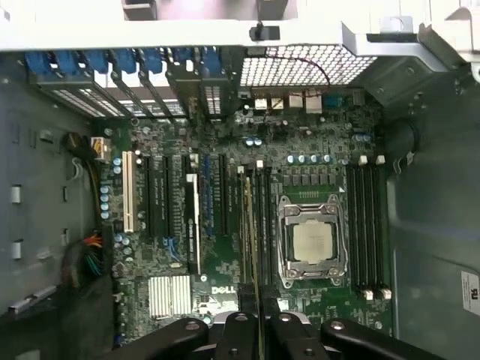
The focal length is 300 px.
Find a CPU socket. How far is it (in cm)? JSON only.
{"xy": [311, 241], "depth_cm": 32.6}
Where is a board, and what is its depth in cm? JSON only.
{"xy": [225, 262], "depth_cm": 32.9}
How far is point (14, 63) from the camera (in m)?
0.203
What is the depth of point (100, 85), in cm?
23.3
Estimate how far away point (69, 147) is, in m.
0.262
